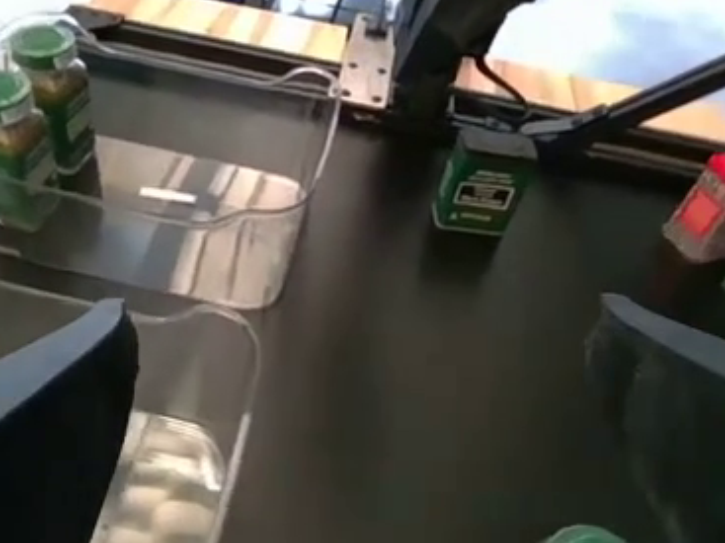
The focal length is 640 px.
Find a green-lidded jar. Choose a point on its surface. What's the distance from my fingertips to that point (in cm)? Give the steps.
Where the fingertips would meet: pixel (363, 333), depth ≈ 11.0 cm
Green-lidded jar: pixel (10, 166), depth ≈ 41.9 cm
Ahead = object depth − fingertip depth = 41.9 − 11.0 = 30.9 cm
Right of the fingertips ≈ -20.3 cm
Down from the fingertips ≈ -5.5 cm
Total distance = √(ahead² + right² + down²) = √(30.9² + (-20.3)² + (-5.5)²) = 37.4 cm
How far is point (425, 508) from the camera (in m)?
0.358
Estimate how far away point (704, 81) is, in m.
0.536
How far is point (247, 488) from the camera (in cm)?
35.4
